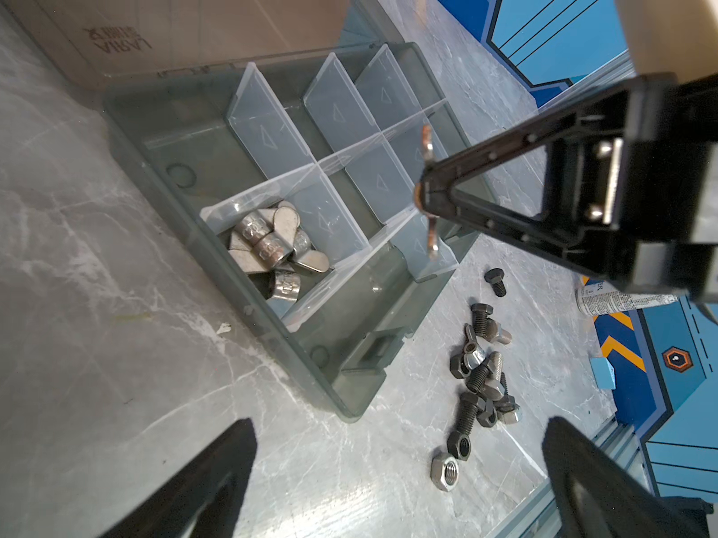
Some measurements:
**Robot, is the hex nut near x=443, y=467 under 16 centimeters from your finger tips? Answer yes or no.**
no

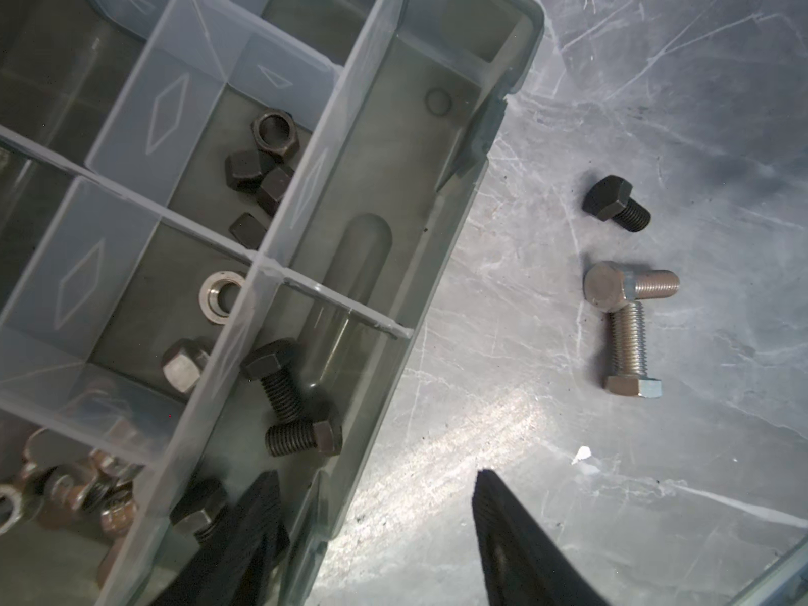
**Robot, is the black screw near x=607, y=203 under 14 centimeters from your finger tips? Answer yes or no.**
no

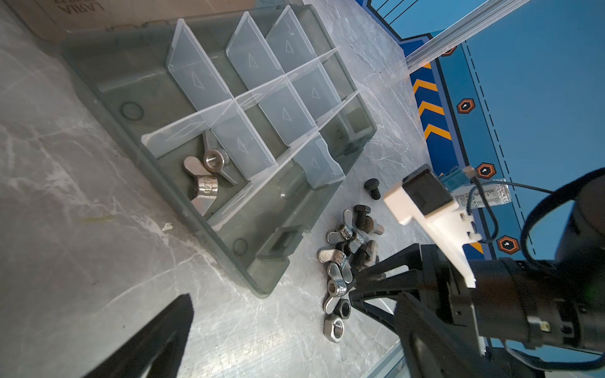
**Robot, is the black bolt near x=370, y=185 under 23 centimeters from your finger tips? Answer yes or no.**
no

